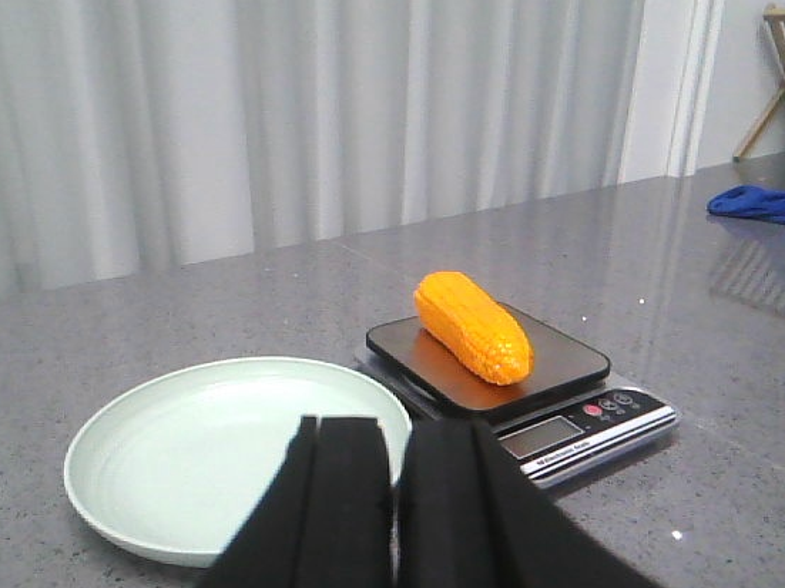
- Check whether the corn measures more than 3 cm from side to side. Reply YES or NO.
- YES
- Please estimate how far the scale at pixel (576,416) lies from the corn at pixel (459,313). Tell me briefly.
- It comes to 10.2 cm.
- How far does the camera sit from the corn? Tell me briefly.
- The corn sits about 48.0 cm away.
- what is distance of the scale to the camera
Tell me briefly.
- That's 45.0 cm.
